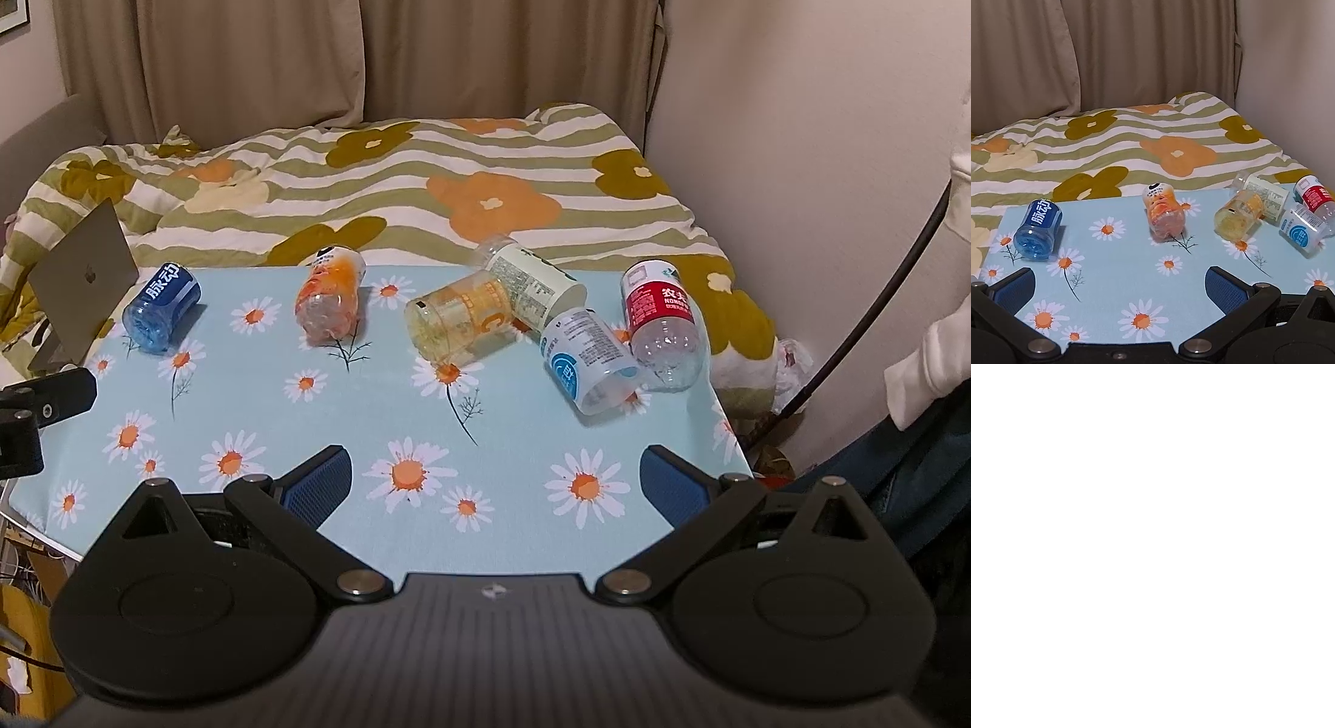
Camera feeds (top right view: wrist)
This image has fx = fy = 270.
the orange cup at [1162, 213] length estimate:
3.7 inches
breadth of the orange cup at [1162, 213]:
2.2 inches
